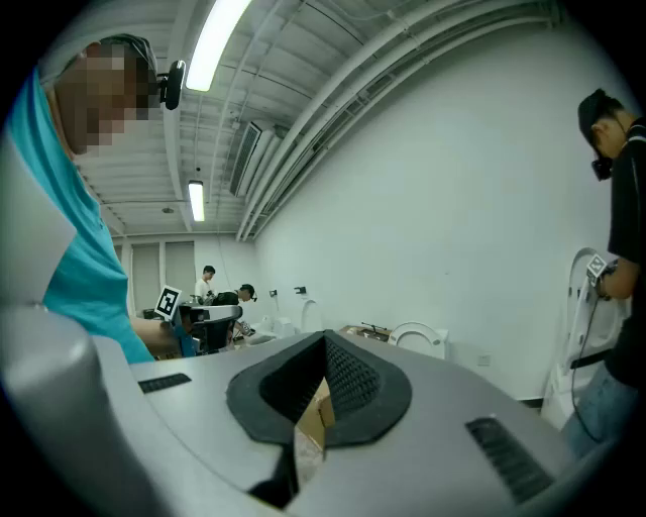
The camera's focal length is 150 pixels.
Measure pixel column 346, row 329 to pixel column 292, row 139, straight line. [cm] 196.0
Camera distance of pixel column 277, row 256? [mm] 2754
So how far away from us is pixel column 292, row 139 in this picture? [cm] 127.9
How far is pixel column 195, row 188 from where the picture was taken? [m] 1.550
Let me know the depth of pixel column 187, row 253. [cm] 297.8
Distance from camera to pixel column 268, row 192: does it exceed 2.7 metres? no
